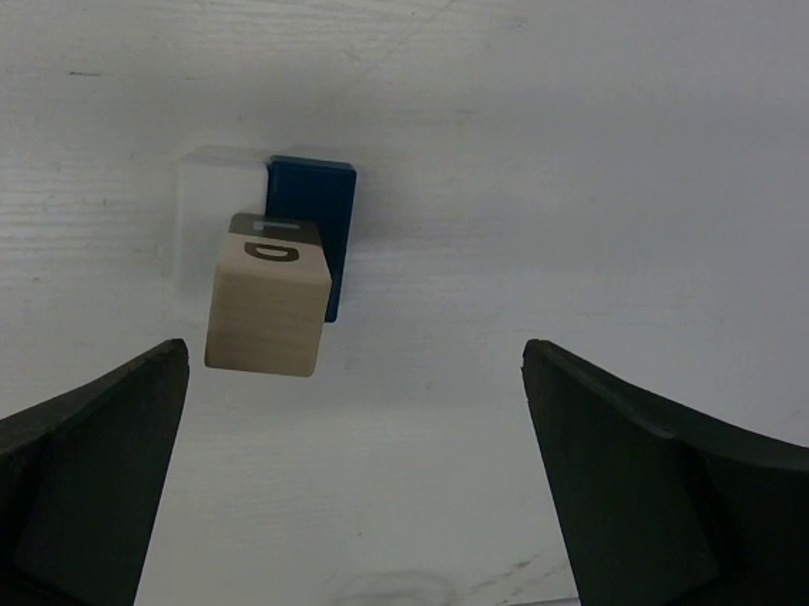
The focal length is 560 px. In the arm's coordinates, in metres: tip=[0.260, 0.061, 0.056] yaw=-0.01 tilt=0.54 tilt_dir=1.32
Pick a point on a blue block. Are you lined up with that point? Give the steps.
Blue block: at (306, 189)
Where the gripper would land: (338, 267)
Gap right in the picture ≈ -0.010 m
Gap up in the picture ≈ 0.029 m
Picture right, in the arm's axes = (cos(yaw), sin(yaw)) = (cos(-0.01), sin(-0.01)) = (1.000, -0.010)
Picture up, in the arm's axes = (-sin(yaw), cos(yaw)) = (0.010, 1.000)
Move = gap right * picture right + gap up * picture up = -0.010 * (1.000, -0.010) + 0.029 * (0.010, 1.000) = (-0.010, 0.029) m
New position = tip + move = (0.260, 0.061) + (-0.010, 0.029) = (0.250, 0.090) m
Distance to move = sqrt((-0.010)^2 + 0.029^2) = 0.031 m
Lined up (within 0.02 m)? 0.031 >= 0.02, so no
